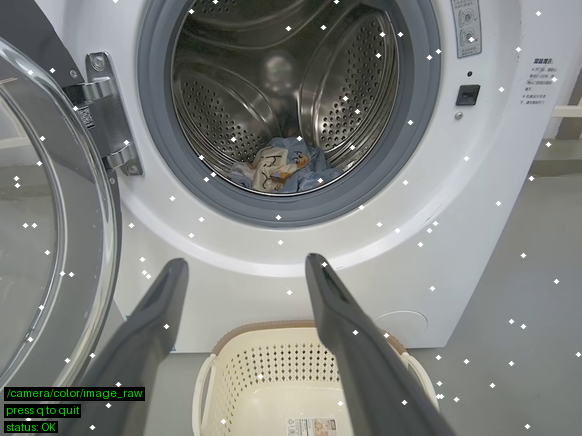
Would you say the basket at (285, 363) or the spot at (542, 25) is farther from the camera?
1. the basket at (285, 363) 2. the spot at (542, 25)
1
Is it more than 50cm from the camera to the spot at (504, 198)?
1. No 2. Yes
1
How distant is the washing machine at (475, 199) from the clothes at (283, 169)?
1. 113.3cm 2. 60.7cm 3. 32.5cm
3
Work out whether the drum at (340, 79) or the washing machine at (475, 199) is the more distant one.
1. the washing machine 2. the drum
2
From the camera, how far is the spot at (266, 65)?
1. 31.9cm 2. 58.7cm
2
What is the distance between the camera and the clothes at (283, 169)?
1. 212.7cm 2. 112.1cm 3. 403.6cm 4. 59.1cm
4
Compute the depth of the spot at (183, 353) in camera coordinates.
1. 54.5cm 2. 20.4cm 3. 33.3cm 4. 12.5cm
1
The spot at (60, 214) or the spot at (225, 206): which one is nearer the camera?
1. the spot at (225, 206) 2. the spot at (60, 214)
2
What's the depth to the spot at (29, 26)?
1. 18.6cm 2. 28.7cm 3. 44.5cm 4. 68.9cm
1
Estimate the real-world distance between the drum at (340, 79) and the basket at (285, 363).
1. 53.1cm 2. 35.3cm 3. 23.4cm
1
